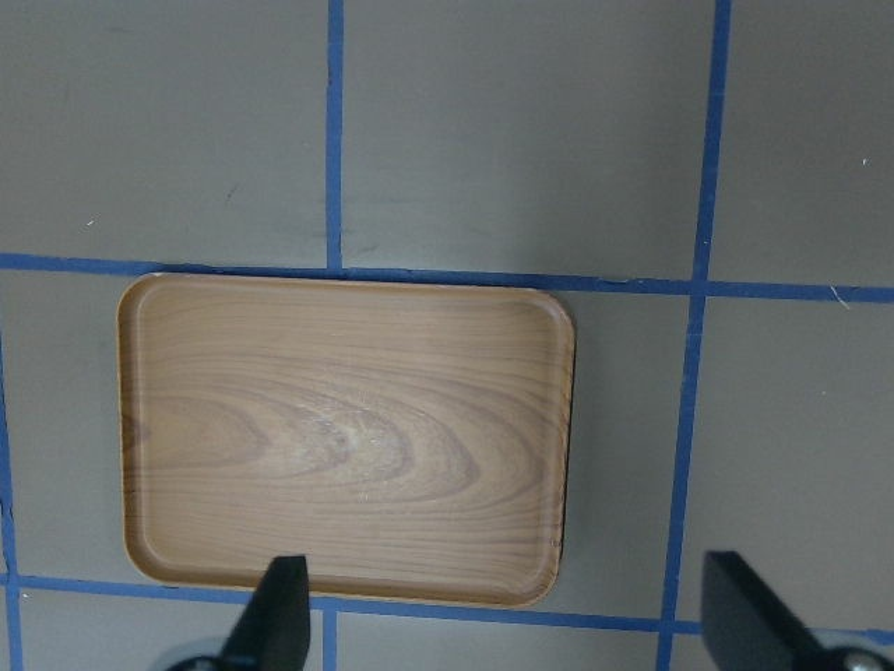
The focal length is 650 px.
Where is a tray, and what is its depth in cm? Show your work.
Location: (370, 429)
Edge pixels: (121, 427), (566, 450)
Size in pixels = √((566 - 121)² + (450 - 427)²) = 446 px
True size ≈ 31.6 cm
Distance = focal length × true size / size in pixels = 650 × 31.6 / 446 = 46.1 cm
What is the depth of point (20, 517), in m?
0.480
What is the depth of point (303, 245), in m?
0.442
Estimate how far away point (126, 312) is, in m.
0.451
